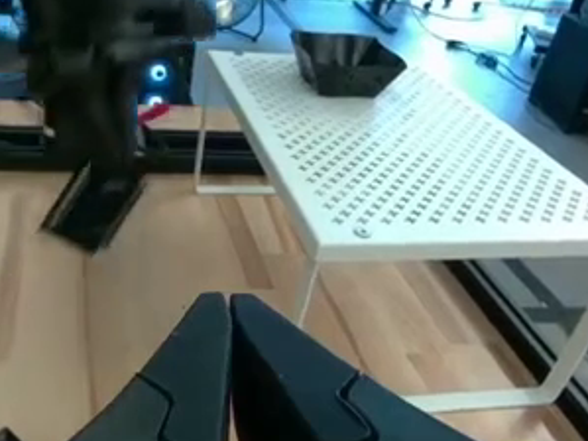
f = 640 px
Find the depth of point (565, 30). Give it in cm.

358.7 centimeters

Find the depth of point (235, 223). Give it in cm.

64.8 centimeters

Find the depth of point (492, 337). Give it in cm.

57.9 centimeters

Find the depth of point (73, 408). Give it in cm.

41.5 centimeters

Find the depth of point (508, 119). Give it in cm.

351.3 centimeters

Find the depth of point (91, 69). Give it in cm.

35.2 centimeters

